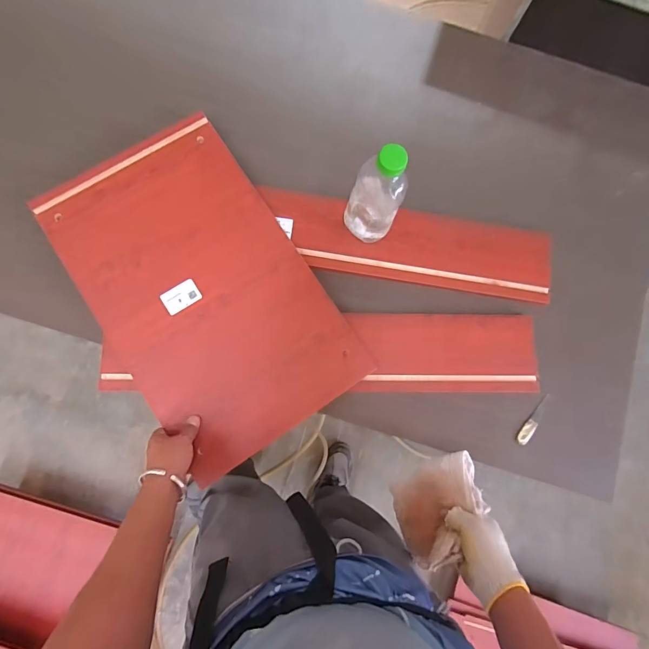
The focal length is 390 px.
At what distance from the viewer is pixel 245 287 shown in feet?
2.202

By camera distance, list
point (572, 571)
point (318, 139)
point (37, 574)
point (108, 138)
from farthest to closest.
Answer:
1. point (108, 138)
2. point (572, 571)
3. point (37, 574)
4. point (318, 139)

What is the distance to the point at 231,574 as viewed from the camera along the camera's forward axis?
1.766 ft

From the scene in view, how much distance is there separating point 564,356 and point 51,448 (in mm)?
1439

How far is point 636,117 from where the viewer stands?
75.3 cm

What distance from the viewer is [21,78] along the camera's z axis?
4.004 ft

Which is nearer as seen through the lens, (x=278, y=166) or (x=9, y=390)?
(x=278, y=166)

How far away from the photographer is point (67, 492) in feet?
3.944

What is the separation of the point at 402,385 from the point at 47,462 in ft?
3.887

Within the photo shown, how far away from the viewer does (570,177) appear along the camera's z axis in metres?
0.761

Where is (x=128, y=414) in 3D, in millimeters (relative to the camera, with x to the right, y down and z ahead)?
(-626, 288, 1234)

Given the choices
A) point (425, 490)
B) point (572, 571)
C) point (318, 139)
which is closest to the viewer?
point (425, 490)

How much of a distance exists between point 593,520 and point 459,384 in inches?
40.25

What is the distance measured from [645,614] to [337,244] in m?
1.560

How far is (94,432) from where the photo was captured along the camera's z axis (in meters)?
1.224

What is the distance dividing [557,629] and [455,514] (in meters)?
0.956

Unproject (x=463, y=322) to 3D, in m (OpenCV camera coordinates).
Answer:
(0.251, -0.004, 0.696)

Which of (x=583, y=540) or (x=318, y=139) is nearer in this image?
(x=318, y=139)

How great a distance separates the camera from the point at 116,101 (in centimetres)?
141.6

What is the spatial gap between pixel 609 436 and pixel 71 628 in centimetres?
82.8

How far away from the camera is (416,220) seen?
70.0 cm

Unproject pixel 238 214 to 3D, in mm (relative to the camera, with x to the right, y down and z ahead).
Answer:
(-153, -194, 682)

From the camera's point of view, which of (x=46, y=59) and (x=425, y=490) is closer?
(x=425, y=490)
